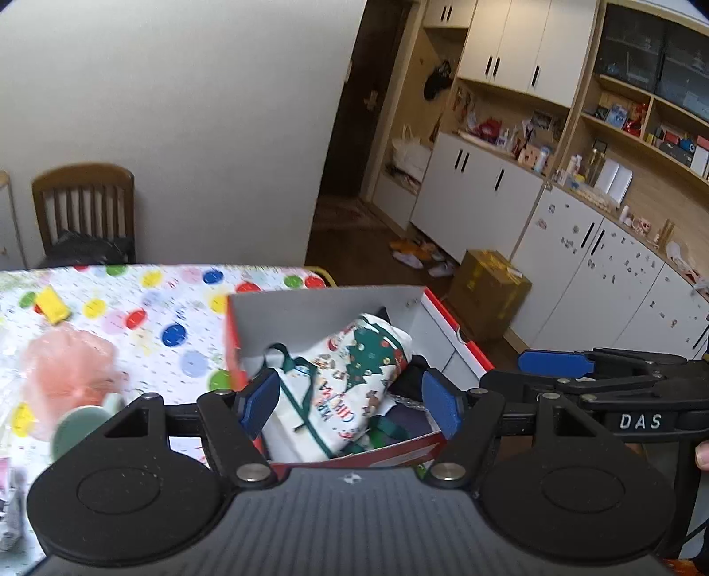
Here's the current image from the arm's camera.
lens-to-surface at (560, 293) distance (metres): 1.6
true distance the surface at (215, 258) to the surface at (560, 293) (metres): 1.7
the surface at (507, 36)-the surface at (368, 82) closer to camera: surface at (507, 36)
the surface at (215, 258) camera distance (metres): 1.3
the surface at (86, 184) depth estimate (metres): 0.8
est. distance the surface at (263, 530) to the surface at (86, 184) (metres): 1.3
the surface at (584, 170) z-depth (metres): 1.5
